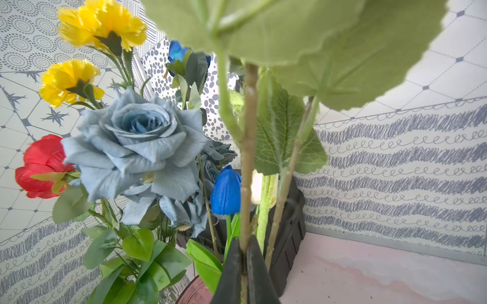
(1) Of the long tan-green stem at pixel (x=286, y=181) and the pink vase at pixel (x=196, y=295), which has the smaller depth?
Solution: The long tan-green stem
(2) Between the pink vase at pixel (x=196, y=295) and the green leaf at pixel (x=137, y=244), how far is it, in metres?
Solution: About 0.091 m
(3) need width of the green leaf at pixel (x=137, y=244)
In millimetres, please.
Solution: About 38 mm
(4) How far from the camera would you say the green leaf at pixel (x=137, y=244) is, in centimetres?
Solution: About 20.5 cm
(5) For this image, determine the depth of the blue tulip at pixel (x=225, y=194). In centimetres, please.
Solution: About 15.9 cm
